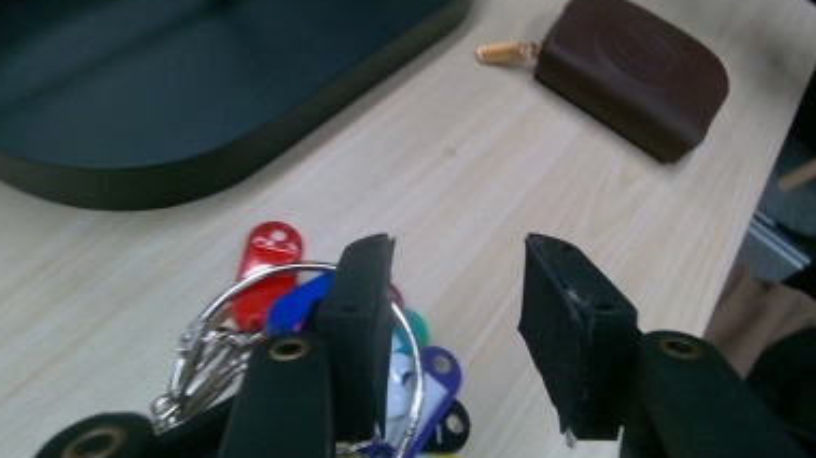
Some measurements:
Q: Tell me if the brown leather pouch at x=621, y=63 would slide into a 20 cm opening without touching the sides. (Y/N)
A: Y.
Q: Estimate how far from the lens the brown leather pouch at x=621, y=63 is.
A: About 25.9 cm.
